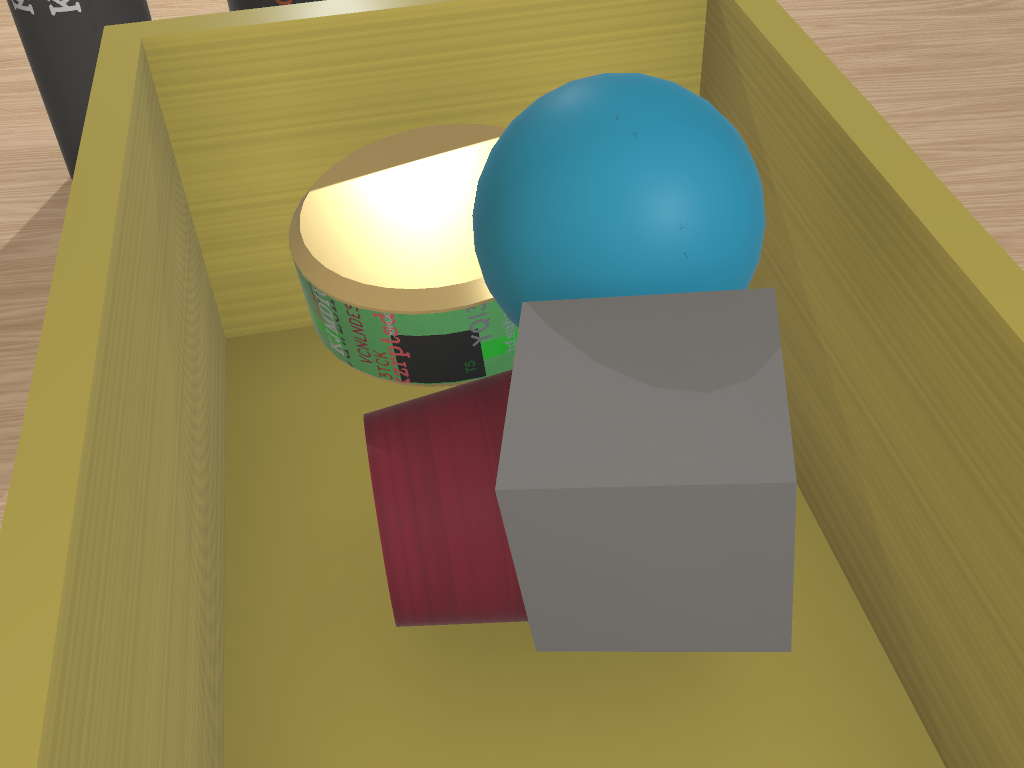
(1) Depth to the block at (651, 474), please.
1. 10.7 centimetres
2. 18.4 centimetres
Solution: 2.
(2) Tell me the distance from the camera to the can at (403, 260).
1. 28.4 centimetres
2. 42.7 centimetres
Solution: 1.
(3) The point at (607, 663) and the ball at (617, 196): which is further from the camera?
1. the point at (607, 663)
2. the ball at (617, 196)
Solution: 1.
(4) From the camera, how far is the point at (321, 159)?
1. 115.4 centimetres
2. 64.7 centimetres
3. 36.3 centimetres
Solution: 3.
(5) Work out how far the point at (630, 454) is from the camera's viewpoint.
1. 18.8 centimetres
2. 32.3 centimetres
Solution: 1.
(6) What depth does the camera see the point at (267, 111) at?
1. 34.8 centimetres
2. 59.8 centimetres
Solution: 1.
